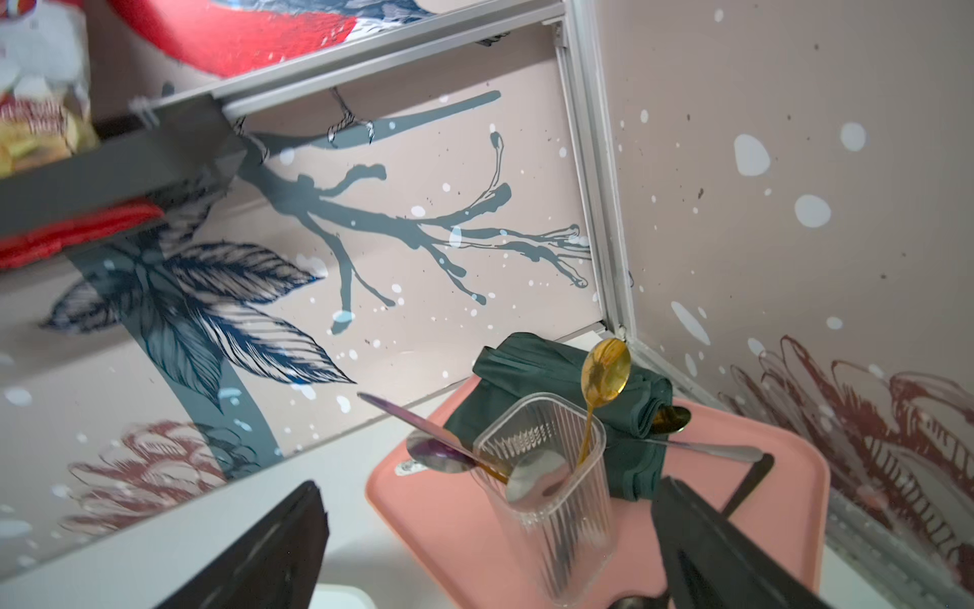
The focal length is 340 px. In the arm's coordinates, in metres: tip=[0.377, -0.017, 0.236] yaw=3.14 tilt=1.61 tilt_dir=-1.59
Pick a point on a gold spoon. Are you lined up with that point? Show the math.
Gold spoon: at (606, 370)
Spot straight below the gripper: below the image
Offset right in the image ≈ 0.068 m
Offset up in the image ≈ 0.146 m
Image right, in the arm's axes = (cos(yaw), sin(yaw)) = (cos(3.14), sin(3.14)) = (-1.000, 0.002)
Image up, in the arm's axes = (-sin(yaw), cos(yaw)) = (-0.002, -1.000)
Move = offset right · image right + offset up · image up = 0.068 · (-1.000, 0.002) + 0.146 · (-0.002, -1.000) = (-0.068, -0.146) m
Goal = tip + move = (0.377, -0.017) + (-0.068, -0.146) = (0.309, -0.163) m
Length of the move = √((-0.068)² + (-0.146)²) = 0.161 m
Lined up (within 0.02 m)? 0.161 ≥ 0.02, so no
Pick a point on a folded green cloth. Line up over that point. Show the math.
Folded green cloth: at (526, 370)
Spot straight below the gripper: below the image
Offset right in the image ≈ -0.001 m
Offset up in the image ≈ 0.325 m
Image right, in the arm's axes = (cos(yaw), sin(yaw)) = (cos(3.14), sin(3.14)) = (-1.000, 0.002)
Image up, in the arm's axes = (-sin(yaw), cos(yaw)) = (-0.002, -1.000)
Move = offset right · image right + offset up · image up = -0.001 · (-1.000, 0.002) + 0.325 · (-0.002, -1.000) = (0.000, -0.325) m
Goal = tip + move = (0.377, -0.017) + (0.000, -0.325) = (0.377, -0.342) m
Length of the move = √(0.000² + (-0.325)²) = 0.325 m
Already lined up (within 0.02 m)? 0.325 ≥ 0.02, so no
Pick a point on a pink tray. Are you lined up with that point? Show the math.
Pink tray: at (432, 505)
Spot straight below the gripper: below the image
Offset right in the image ≈ -0.124 m
Offset up in the image ≈ 0.180 m
Image right, in the arm's axes = (cos(yaw), sin(yaw)) = (cos(3.14), sin(3.14)) = (-1.000, 0.002)
Image up, in the arm's axes = (-sin(yaw), cos(yaw)) = (-0.002, -1.000)
Move = offset right · image right + offset up · image up = -0.124 · (-1.000, 0.002) + 0.180 · (-0.002, -1.000) = (0.124, -0.180) m
Goal = tip + move = (0.377, -0.017) + (0.124, -0.180) = (0.501, -0.197) m
Length of the move = √(0.124² + (-0.180)²) = 0.219 m
Lined up (within 0.02 m)? 0.219 ≥ 0.02, so no
